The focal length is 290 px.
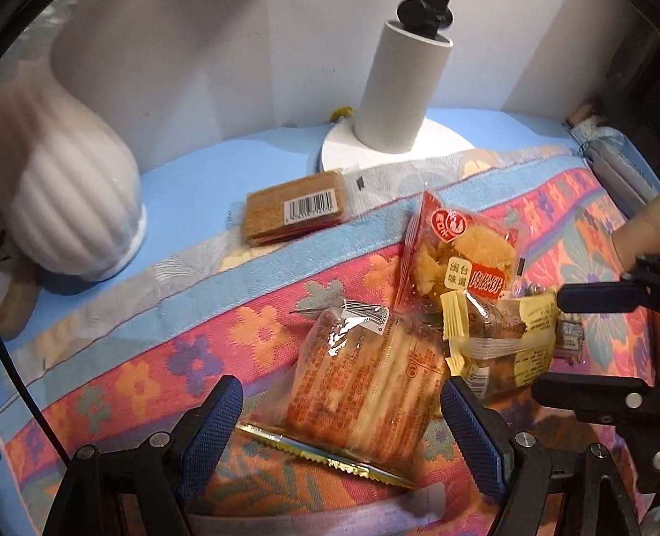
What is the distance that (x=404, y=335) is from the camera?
11.8cm

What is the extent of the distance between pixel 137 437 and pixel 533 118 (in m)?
0.609

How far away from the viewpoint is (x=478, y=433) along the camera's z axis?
0.224ft

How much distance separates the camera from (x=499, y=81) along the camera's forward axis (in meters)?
0.269

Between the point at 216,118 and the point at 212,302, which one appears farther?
the point at 216,118

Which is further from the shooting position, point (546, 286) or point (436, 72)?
point (546, 286)

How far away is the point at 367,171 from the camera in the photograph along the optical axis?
0.189 m

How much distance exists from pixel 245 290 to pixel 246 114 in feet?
0.526

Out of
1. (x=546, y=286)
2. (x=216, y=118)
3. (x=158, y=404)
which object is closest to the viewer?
(x=158, y=404)

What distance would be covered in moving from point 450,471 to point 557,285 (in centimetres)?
16.8

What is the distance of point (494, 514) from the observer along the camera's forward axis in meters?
0.103

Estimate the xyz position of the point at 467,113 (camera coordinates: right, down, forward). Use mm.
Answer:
(168, -200, 297)

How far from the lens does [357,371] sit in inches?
4.23

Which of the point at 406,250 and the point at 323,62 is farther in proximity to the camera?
the point at 323,62

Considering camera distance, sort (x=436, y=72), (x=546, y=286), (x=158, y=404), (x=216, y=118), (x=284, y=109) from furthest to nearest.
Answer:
(x=284, y=109) > (x=216, y=118) > (x=546, y=286) > (x=436, y=72) > (x=158, y=404)

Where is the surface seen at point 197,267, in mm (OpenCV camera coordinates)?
(-81, -2, 165)

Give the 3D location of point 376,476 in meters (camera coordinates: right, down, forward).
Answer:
(0.021, 0.095, 0.106)

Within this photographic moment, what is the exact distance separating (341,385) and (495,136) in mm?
333

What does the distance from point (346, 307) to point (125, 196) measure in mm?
139

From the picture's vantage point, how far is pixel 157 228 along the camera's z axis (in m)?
0.180

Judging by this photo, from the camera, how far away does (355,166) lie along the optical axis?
19.4 centimetres

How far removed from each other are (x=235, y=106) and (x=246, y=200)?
9.5 centimetres

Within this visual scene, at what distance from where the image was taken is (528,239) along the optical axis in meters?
0.186
